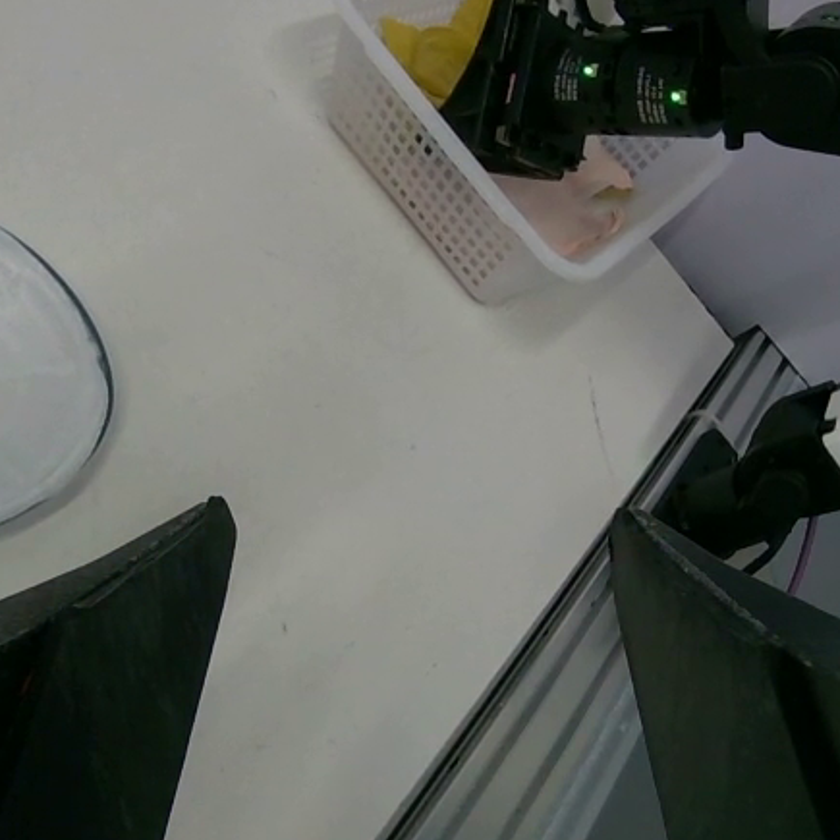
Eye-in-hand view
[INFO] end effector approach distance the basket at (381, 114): 40.9 centimeters
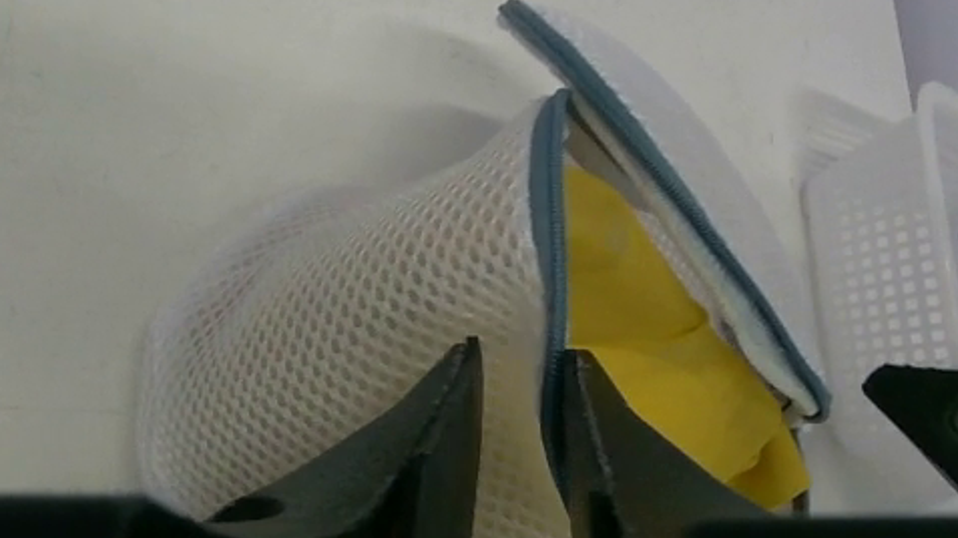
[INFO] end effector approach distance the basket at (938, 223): 22.7 centimeters
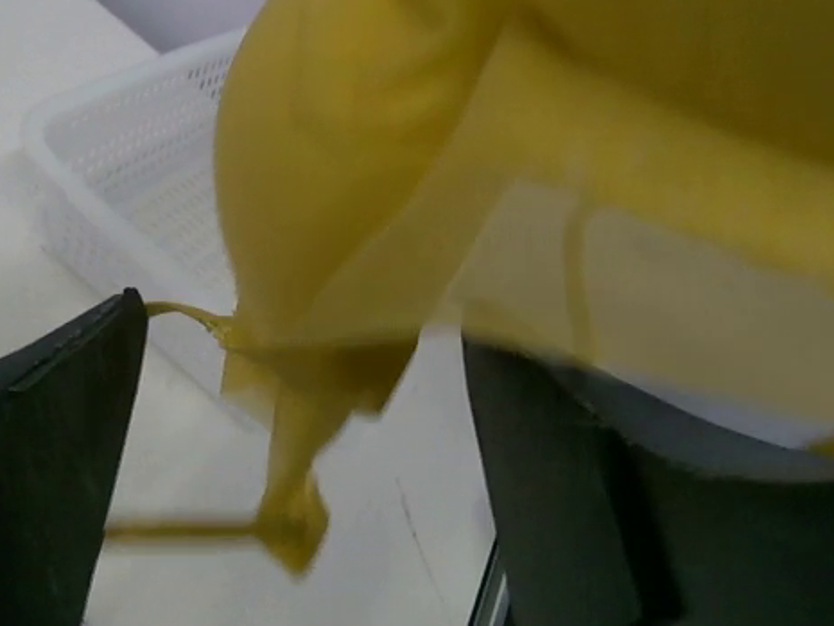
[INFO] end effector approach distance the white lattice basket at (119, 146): 27.5 centimeters
